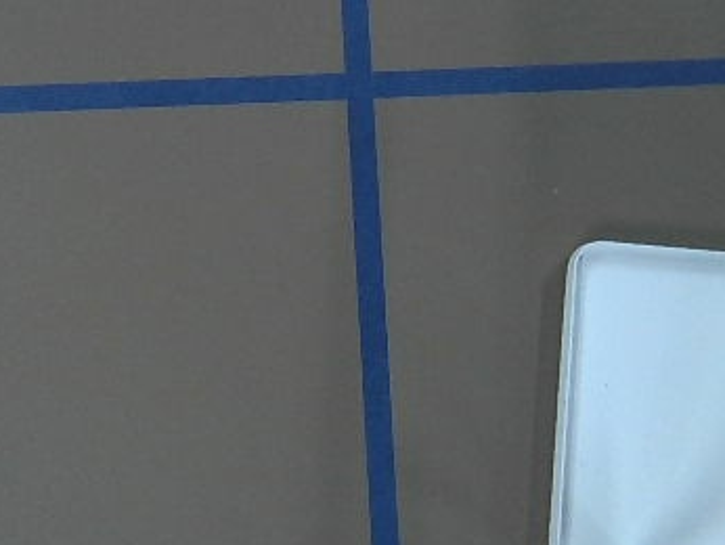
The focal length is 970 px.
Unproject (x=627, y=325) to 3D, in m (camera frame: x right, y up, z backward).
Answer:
(0.097, -0.019, -0.367)

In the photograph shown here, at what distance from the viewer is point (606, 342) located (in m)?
0.366

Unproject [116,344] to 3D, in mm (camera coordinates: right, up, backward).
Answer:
(-88, -26, -347)

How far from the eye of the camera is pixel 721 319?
1.219ft

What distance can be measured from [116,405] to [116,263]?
51 millimetres

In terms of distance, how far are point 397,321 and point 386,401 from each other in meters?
0.029

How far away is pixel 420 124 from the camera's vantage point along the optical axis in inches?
14.21

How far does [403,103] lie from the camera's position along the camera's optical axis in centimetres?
36.0

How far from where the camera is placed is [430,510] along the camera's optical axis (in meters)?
0.361

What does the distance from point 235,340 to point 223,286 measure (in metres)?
0.020

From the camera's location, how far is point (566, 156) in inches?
14.47

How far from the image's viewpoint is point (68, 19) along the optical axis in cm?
34.5

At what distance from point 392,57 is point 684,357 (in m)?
0.153

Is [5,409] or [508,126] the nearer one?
[5,409]

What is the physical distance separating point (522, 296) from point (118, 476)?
160mm

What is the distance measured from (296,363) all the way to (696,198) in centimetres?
16.2

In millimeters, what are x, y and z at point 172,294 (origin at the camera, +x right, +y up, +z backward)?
(-69, -8, -350)

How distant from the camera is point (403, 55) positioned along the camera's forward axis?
1.182 feet

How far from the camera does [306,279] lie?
1.167 ft

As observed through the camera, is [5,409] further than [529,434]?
No
